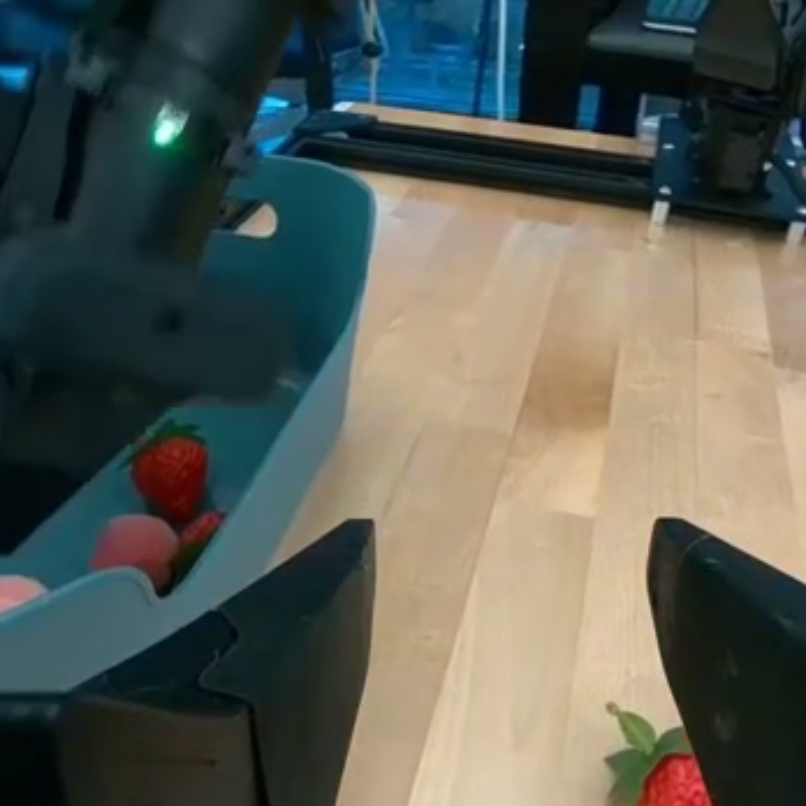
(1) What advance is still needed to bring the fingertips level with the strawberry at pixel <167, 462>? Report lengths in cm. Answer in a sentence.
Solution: The strawberry at pixel <167, 462> lies ahead of the gripper tips, along the gripper axis, by 20.2 cm.
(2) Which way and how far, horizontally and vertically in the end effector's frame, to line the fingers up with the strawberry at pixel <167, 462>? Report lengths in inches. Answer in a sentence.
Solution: The sideways and vertical offset from the gripper's axis to the strawberry at pixel <167, 462> is 5.2 in to the left and 2.8 in down.
